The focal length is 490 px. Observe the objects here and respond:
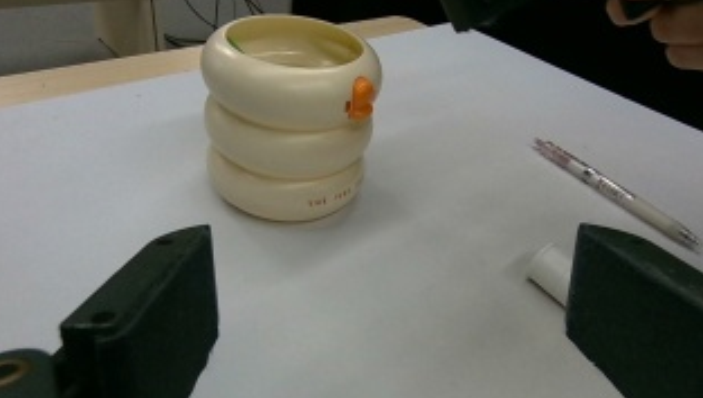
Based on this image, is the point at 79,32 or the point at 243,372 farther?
the point at 79,32

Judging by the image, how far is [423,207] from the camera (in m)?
0.338

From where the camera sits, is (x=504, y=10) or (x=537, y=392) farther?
(x=537, y=392)

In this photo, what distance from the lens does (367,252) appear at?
0.965 feet

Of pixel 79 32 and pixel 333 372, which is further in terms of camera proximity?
pixel 79 32

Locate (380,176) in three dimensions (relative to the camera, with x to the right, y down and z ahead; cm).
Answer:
(2.2, -1.6, 36.0)

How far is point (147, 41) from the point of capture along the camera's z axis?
175.6 centimetres

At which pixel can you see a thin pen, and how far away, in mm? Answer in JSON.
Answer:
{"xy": [616, 192], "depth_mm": 376}

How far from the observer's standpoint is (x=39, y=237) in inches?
10.50

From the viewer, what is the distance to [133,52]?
6.153 ft

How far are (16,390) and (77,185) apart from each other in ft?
0.924

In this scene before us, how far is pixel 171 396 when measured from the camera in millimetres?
78

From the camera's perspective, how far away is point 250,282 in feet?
0.858

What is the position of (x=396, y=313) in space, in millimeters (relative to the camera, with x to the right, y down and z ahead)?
(24, 61, 259)

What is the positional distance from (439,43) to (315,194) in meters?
0.391

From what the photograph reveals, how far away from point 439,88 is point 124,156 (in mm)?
307

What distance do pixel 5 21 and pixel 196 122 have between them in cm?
234.5

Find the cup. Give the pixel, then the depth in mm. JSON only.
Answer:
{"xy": [290, 115], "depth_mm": 253}

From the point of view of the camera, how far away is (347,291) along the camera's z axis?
26.7cm
